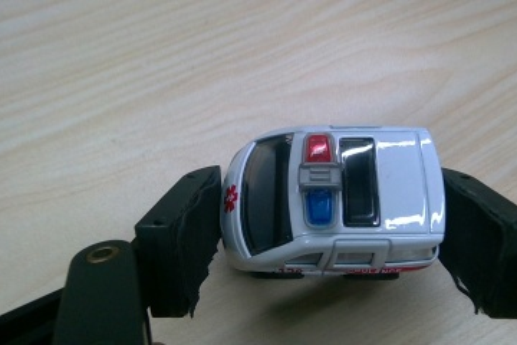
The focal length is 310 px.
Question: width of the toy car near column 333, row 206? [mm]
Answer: 37 mm

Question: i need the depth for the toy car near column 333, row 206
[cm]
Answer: 7.1 cm

